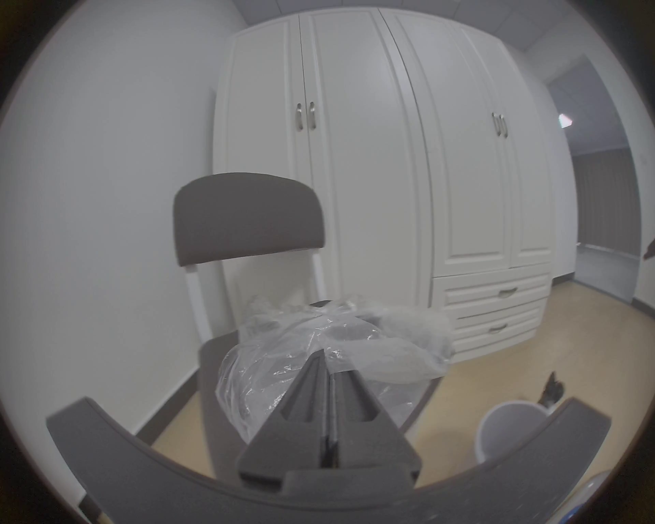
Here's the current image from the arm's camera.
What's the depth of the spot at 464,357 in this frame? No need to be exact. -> 64 centimeters
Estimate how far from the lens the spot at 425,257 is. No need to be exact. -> 57 centimeters
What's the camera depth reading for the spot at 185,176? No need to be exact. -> 60 centimeters
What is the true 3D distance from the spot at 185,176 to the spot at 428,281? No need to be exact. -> 108 centimeters
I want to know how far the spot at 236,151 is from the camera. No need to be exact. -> 55 centimeters
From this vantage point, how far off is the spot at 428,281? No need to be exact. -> 58 centimeters
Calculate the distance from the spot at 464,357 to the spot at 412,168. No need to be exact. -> 86 centimeters
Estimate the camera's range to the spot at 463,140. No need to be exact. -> 46 centimeters
